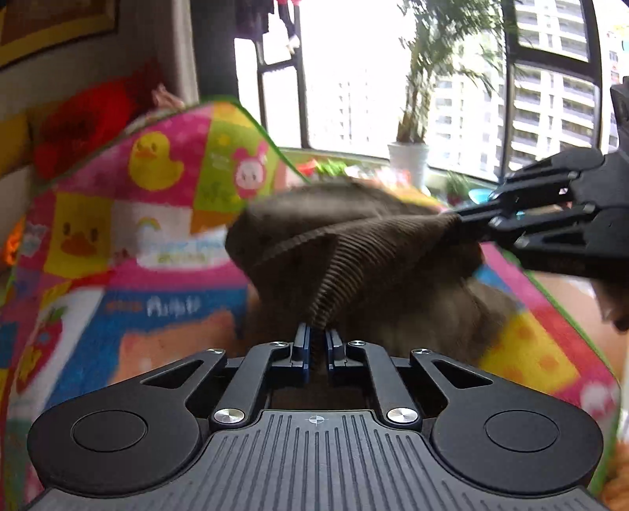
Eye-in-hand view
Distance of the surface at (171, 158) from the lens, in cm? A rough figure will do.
I'd estimate 52 centimeters.
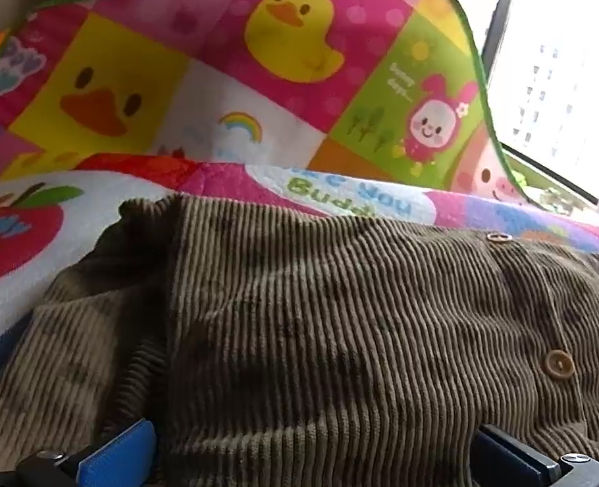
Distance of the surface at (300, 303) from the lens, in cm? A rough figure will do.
I'd estimate 17 centimeters.
